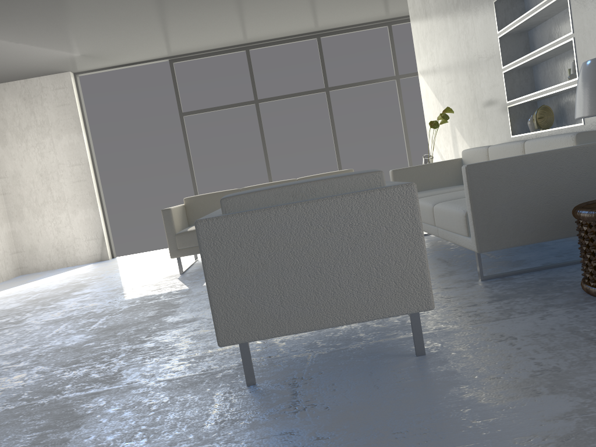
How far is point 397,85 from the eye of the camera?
694 centimetres

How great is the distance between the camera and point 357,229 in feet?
5.62

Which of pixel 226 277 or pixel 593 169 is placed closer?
pixel 226 277

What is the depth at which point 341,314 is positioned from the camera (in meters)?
1.74

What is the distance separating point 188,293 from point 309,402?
222 cm

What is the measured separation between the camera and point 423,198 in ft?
11.7

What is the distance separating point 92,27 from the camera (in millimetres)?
5215

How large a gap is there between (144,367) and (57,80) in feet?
18.7

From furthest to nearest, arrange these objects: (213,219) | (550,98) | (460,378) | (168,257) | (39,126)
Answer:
(39,126) > (168,257) > (550,98) > (213,219) > (460,378)

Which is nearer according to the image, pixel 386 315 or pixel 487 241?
pixel 386 315

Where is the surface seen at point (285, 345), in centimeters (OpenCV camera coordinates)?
(-5, 50, 214)

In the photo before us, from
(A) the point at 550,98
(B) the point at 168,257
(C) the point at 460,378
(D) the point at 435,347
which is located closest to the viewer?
(C) the point at 460,378

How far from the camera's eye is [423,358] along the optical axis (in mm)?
1746

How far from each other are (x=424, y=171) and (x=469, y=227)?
1.77 meters

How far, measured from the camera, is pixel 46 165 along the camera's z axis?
22.2 ft

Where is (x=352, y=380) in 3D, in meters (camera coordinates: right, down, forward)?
(0.18, 0.51, 1.67)

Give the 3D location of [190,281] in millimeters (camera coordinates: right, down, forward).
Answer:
(-853, 462, 4077)

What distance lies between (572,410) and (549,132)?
2.43 m

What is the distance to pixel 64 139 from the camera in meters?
6.75

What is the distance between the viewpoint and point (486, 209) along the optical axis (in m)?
2.52

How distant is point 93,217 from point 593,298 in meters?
6.18

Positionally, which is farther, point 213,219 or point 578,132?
point 578,132

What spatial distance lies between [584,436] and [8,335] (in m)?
3.26
